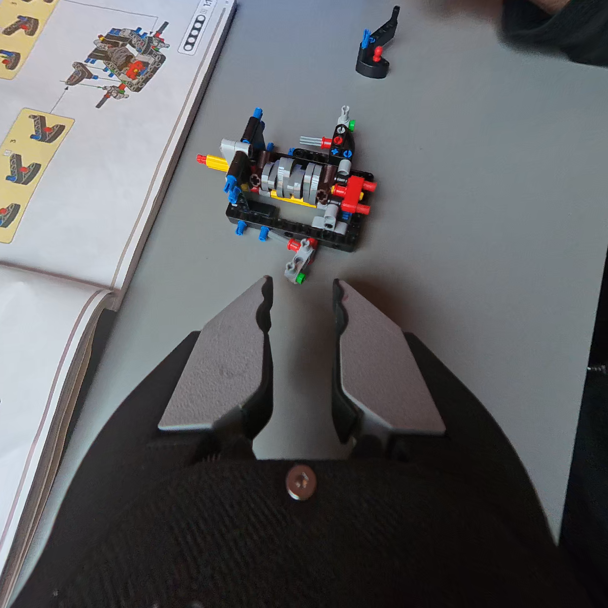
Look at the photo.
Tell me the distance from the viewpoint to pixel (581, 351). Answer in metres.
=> 0.159 m.
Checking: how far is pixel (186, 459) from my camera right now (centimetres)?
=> 5.7 cm.
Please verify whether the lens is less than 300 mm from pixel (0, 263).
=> Yes.
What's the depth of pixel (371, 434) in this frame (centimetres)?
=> 6.6 cm.
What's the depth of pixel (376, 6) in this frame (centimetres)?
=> 21.9 cm.
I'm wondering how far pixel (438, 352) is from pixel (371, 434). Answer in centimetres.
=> 11.2 cm.
